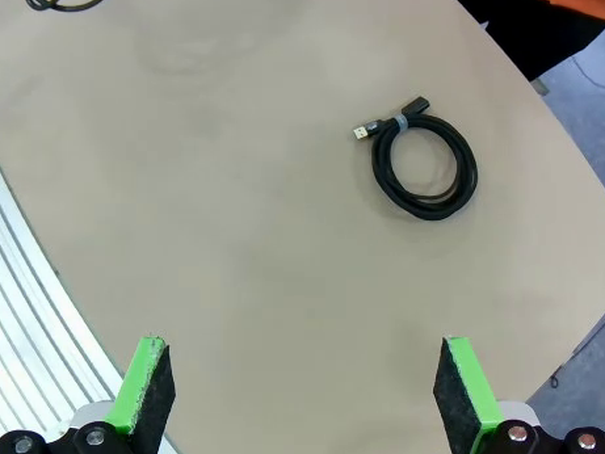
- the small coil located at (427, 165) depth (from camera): 52.5cm
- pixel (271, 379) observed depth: 46.7cm
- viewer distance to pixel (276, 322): 47.9cm
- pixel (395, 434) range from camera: 46.7cm
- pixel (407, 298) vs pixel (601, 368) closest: pixel (407, 298)
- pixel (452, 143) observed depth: 52.0cm
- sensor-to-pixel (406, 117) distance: 51.6cm
